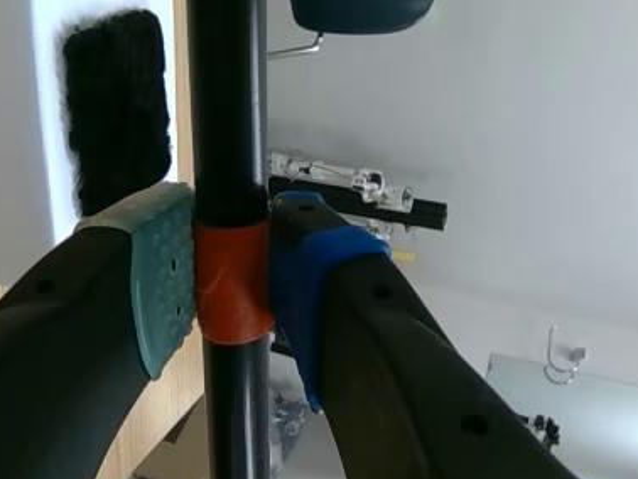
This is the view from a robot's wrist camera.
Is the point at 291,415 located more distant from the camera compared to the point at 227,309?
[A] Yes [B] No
A
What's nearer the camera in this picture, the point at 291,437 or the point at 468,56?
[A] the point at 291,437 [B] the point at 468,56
B
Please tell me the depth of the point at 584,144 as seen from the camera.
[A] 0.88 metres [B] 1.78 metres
B
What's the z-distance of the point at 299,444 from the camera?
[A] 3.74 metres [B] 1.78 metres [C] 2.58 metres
C
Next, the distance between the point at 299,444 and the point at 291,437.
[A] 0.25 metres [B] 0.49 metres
A
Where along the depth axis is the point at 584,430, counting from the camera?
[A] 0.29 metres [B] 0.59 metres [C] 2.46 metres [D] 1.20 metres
C
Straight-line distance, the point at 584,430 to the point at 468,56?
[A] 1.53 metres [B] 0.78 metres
A
